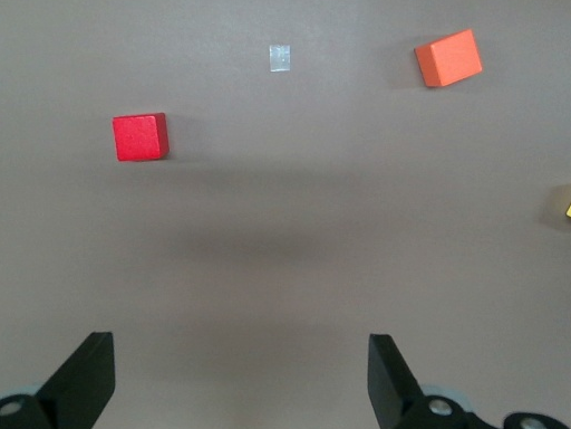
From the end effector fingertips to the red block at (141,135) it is 36.4 cm.
